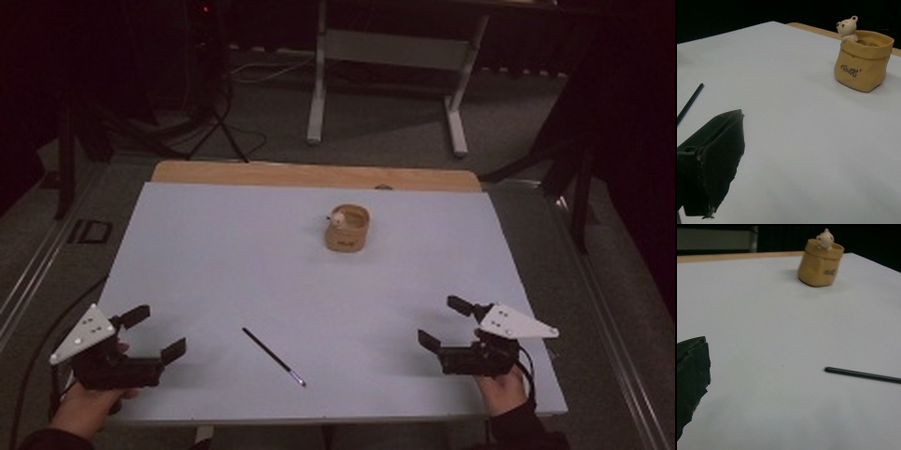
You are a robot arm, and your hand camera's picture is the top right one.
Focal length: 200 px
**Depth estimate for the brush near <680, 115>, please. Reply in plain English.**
The depth of the brush near <680, 115> is 11.7 in.

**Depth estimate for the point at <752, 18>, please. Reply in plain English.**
The depth of the point at <752, 18> is 49.1 in.

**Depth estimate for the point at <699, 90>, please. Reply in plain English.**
The depth of the point at <699, 90> is 13.8 in.

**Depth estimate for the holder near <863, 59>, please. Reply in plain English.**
The depth of the holder near <863, 59> is 11.3 in.

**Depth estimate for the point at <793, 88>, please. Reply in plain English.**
The depth of the point at <793, 88> is 13.5 in.

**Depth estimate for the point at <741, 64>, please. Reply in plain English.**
The depth of the point at <741, 64> is 16.8 in.

